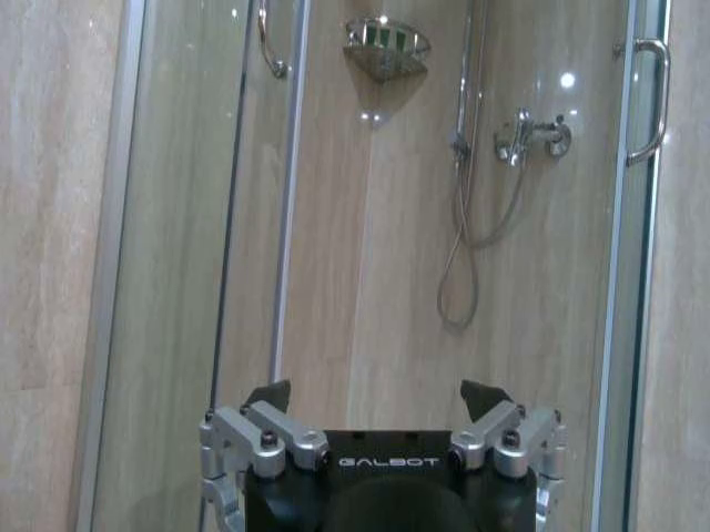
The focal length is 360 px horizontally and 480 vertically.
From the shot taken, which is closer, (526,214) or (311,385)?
(526,214)

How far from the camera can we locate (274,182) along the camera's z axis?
0.474m

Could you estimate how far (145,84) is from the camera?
27.31 inches

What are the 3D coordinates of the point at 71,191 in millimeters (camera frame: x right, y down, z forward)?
(-517, -109, 649)

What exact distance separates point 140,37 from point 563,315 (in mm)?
1083

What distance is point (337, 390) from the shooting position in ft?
4.223

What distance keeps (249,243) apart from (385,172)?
0.912m

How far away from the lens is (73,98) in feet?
2.116

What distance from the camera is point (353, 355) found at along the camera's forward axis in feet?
4.348

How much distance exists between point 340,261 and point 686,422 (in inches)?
37.74

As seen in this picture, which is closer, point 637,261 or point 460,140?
point 637,261

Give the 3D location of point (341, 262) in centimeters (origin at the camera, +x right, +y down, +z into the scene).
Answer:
(-5.8, -2.5, 126.6)

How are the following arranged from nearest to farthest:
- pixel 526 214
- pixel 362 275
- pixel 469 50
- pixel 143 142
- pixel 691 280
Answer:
1. pixel 143 142
2. pixel 691 280
3. pixel 526 214
4. pixel 469 50
5. pixel 362 275

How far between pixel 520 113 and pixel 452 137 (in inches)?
7.91

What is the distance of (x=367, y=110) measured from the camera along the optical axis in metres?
1.334

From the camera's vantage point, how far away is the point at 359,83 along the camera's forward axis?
50.90 inches

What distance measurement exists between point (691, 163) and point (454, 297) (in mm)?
608

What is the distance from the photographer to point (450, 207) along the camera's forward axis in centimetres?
115.8

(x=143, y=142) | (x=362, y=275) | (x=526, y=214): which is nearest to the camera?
(x=143, y=142)

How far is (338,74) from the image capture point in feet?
3.970

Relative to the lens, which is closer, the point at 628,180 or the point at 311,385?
the point at 628,180

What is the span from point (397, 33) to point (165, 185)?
0.897 m

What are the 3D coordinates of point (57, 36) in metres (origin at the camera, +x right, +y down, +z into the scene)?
(-0.519, -0.305, 0.623)
